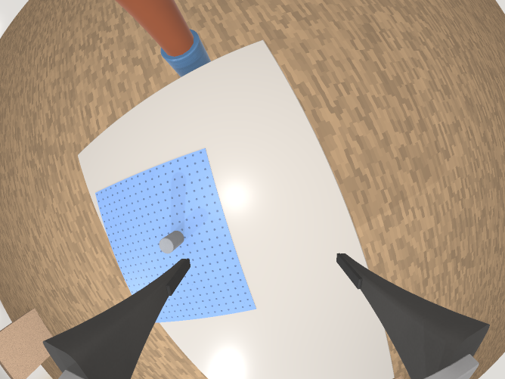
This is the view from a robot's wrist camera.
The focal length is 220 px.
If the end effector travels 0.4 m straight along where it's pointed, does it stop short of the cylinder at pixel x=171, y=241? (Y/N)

N.

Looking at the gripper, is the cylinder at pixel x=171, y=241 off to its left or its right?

Confirmed: left.

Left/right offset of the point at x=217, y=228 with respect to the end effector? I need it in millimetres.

Roughly 87 mm left for the point at x=217, y=228.

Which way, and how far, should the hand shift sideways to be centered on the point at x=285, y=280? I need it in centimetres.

From here, 4.9 cm right.

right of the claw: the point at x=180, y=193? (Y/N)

N.

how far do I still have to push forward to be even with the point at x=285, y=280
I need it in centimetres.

28.1 cm forward.

